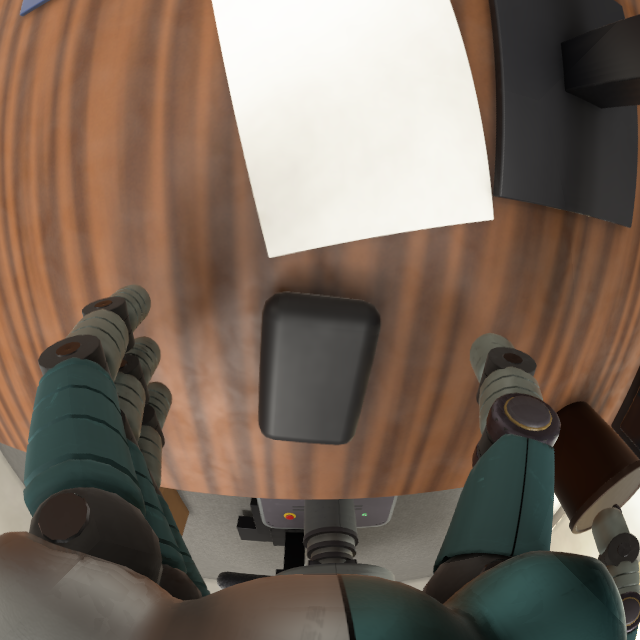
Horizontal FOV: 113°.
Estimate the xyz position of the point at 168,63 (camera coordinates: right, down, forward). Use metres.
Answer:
(-0.114, -0.193, 0.172)

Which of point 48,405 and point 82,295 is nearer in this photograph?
point 48,405

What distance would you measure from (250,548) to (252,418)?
2074mm

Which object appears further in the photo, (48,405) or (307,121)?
(307,121)

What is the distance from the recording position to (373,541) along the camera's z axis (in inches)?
67.73

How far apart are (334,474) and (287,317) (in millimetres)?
213

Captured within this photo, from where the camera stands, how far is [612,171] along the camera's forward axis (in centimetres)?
19.0

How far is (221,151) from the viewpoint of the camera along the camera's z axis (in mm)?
204

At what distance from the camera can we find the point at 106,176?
20.5cm

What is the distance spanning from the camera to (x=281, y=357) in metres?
0.23

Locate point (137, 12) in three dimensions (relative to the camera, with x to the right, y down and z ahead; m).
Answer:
(-0.148, -0.249, 0.146)

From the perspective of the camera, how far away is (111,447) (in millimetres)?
64

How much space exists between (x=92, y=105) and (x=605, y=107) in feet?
1.43

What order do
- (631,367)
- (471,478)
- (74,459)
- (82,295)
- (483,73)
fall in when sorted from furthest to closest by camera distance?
(631,367) > (82,295) > (483,73) > (471,478) > (74,459)

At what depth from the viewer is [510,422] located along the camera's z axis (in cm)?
11.3

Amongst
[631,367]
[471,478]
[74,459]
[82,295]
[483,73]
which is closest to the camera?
[74,459]

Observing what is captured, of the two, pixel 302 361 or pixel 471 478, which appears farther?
pixel 302 361

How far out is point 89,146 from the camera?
0.632 feet

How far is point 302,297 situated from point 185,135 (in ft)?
0.49

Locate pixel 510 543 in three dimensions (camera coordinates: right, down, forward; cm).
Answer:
(5.3, 6.2, 6.4)

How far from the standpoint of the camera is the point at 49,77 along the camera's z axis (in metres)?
0.16

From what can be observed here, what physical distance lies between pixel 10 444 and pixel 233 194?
57.5 centimetres

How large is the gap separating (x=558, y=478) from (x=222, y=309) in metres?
0.40
